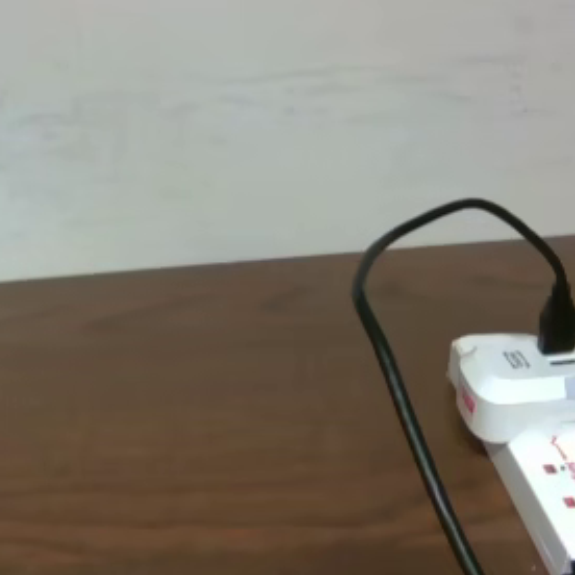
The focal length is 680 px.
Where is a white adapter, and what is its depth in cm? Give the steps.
Position in the image: (521, 388)
Endpoints: (531, 336), (531, 426)
Size in pixels = 426 - 336 = 90 px
Real size ≈ 4.7 cm
Distance = focal length · real size / size in pixels = 680 · 4.7 / 90 = 35.5 cm
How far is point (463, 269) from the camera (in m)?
0.545
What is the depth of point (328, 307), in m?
0.518
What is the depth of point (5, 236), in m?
0.606
